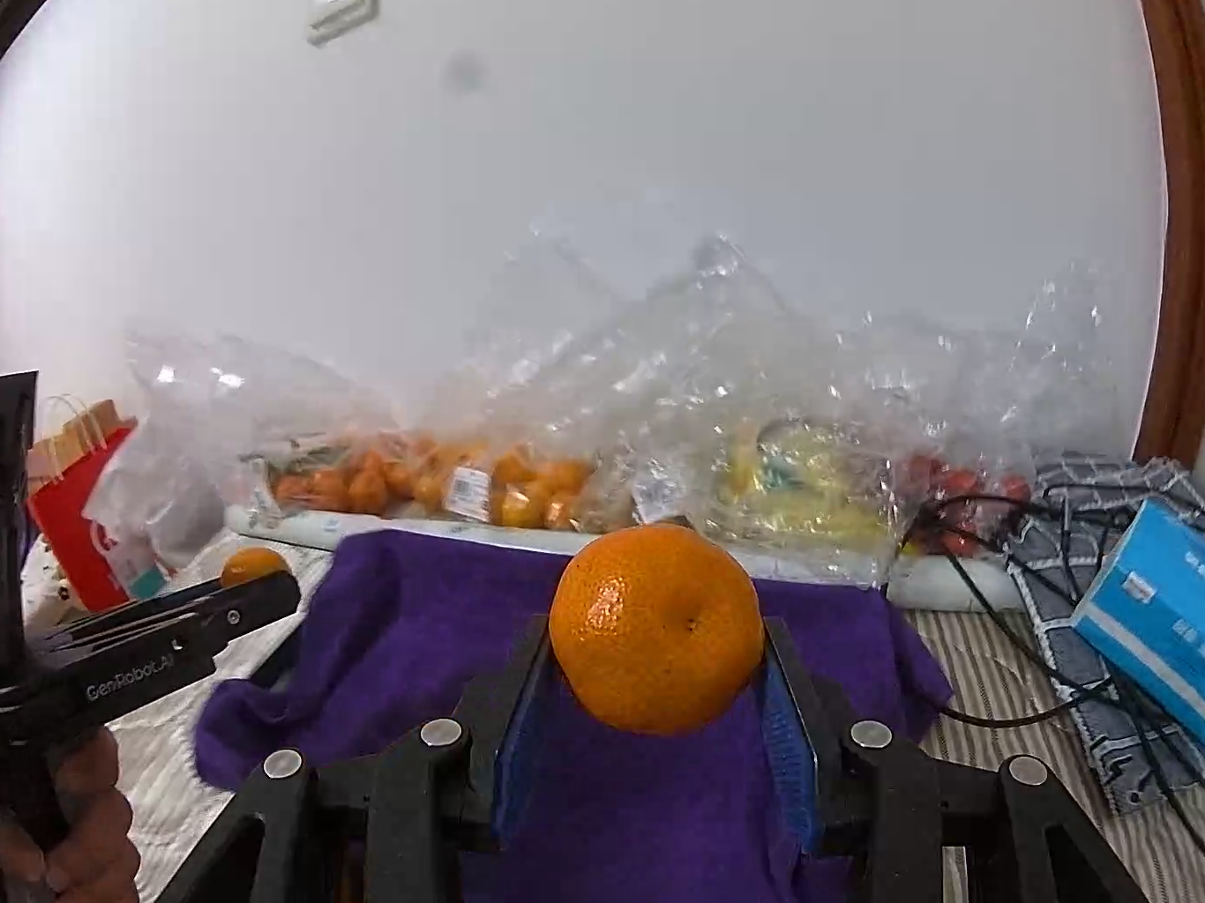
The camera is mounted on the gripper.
In the real world, how wide is the larger round tangerine? Roughly is fine. -> 4cm
Camera-to-larger round tangerine range? Roughly is fine. -> 10cm
Between the larger round tangerine at column 657, row 628 and the purple towel at column 435, row 623, how far is it? Roughly is fine. -> 27cm
For this image, determine the depth of the purple towel. Roughly is fine. -> 32cm
